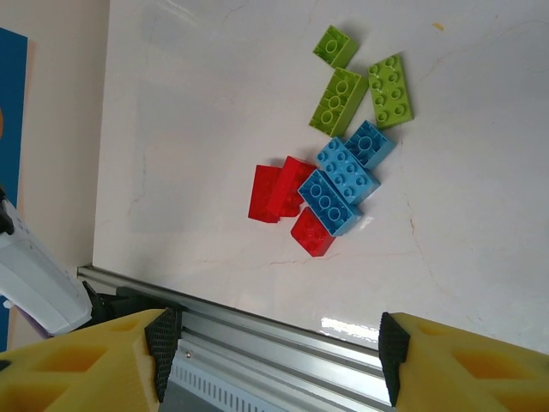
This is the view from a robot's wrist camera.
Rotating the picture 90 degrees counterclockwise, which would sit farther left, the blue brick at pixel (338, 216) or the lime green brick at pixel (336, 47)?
the lime green brick
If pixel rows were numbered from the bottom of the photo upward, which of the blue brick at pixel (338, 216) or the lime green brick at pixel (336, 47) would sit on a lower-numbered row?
the blue brick
